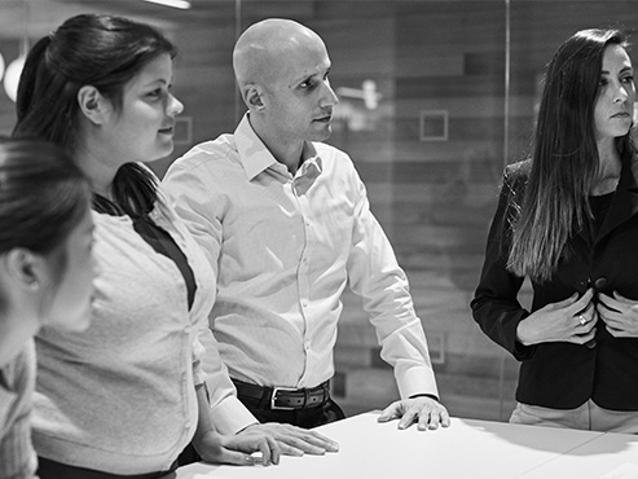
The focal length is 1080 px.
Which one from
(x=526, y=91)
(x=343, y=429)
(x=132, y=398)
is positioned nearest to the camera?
(x=132, y=398)

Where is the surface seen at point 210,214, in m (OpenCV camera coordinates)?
(-0.30, -0.07, 2.96)

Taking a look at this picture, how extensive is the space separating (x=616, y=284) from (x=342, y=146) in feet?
9.38

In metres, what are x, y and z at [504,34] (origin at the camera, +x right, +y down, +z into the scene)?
(0.89, -0.98, 5.20)

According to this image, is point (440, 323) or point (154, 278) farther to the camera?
point (440, 323)

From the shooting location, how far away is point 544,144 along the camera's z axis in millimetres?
3010

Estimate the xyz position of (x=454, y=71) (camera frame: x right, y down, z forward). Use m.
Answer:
(0.67, -0.82, 5.33)

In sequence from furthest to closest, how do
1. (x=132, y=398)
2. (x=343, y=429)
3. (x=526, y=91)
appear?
1. (x=526, y=91)
2. (x=343, y=429)
3. (x=132, y=398)

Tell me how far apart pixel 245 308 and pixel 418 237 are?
251cm

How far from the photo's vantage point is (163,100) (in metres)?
2.19

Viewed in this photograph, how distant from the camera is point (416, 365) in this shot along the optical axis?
3.08 meters

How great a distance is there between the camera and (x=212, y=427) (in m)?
2.47

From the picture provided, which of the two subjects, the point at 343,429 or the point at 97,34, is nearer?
the point at 97,34

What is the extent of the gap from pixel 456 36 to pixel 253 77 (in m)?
2.36

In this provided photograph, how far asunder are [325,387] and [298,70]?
92 centimetres

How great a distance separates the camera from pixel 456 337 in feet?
17.4

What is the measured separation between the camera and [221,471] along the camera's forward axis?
2.35 m

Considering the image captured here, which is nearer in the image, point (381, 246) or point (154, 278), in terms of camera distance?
point (154, 278)

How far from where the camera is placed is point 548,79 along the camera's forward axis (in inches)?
120

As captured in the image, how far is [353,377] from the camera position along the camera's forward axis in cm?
560

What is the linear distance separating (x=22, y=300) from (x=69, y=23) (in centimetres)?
86

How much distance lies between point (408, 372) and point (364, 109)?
2.68m

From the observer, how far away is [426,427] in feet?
9.27
